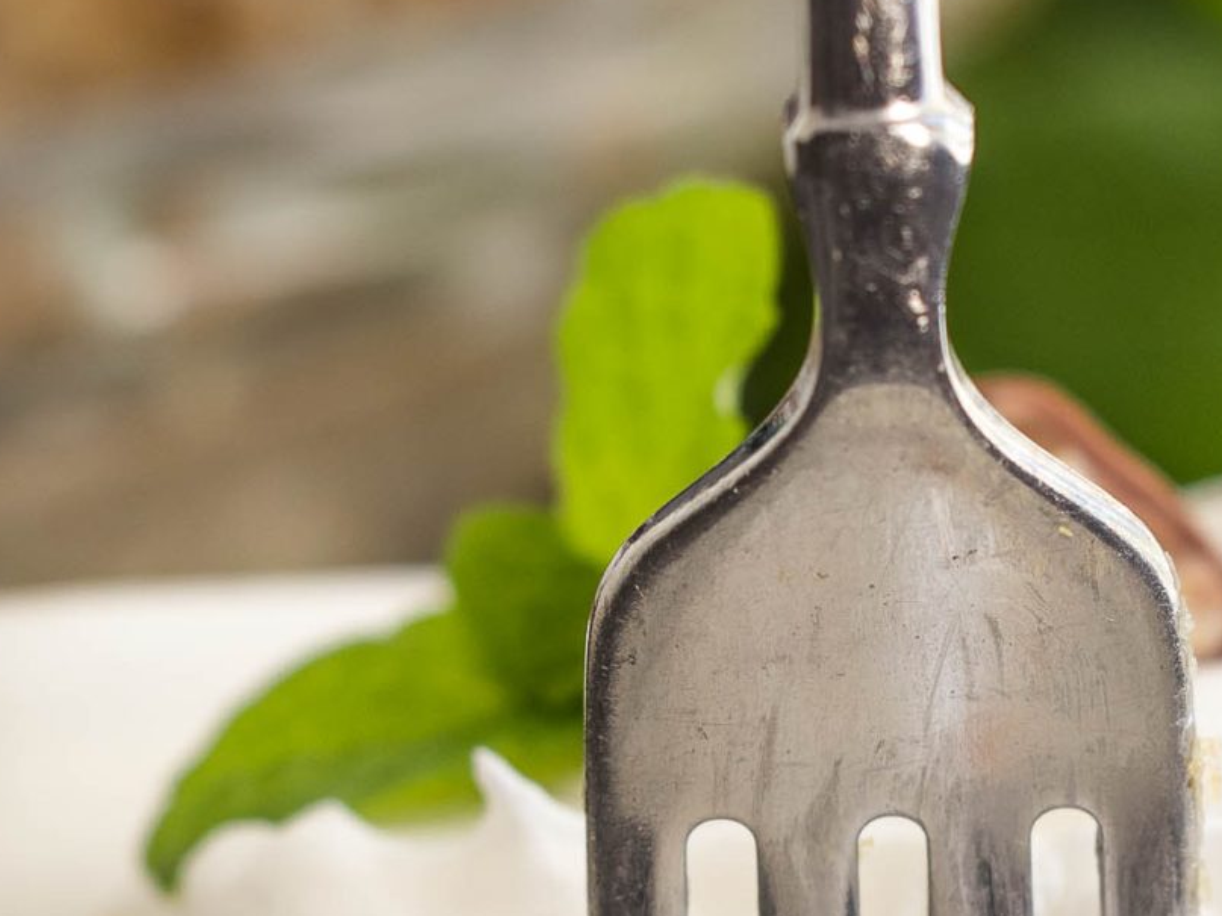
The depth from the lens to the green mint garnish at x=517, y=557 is 304 mm.
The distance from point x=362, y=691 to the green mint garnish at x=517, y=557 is 10 mm.
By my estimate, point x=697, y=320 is 299 mm from the camera.
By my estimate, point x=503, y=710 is 308 mm from the camera.
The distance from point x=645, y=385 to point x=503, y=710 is 17 mm.
